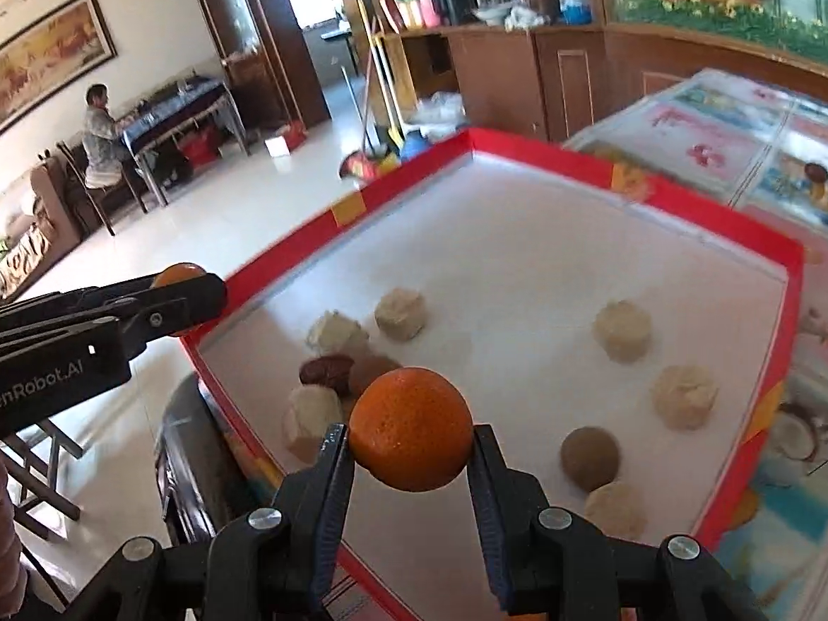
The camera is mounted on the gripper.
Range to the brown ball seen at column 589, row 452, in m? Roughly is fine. 0.13 m.
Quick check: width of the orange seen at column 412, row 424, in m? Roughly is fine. 0.03 m.
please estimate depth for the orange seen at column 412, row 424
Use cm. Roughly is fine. 10 cm.
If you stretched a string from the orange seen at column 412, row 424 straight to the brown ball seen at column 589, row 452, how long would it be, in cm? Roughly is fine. 7 cm.
